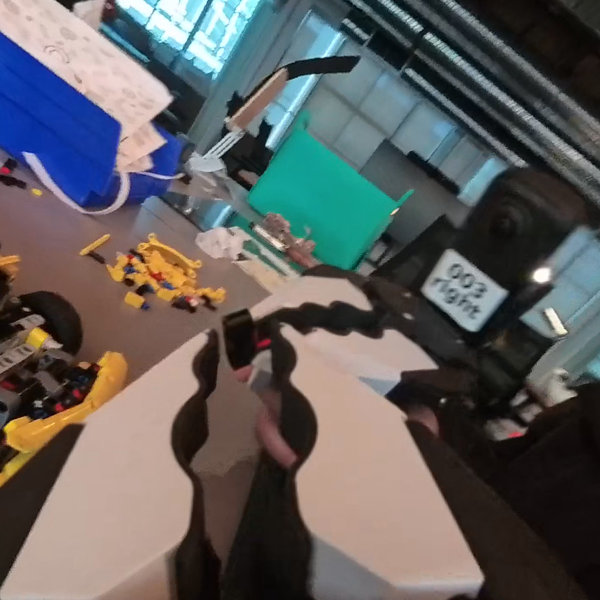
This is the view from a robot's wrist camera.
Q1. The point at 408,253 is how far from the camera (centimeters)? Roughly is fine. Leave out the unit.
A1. 151

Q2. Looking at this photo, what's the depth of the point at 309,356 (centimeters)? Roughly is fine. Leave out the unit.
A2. 12

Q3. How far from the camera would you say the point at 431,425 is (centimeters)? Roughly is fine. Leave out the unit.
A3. 23

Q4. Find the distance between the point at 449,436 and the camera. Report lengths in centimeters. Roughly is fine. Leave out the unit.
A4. 40

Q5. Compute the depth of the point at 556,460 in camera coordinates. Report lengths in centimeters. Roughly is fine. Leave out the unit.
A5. 34

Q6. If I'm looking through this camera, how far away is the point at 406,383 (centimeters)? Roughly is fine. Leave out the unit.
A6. 19

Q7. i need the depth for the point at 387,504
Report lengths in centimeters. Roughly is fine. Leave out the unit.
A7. 7

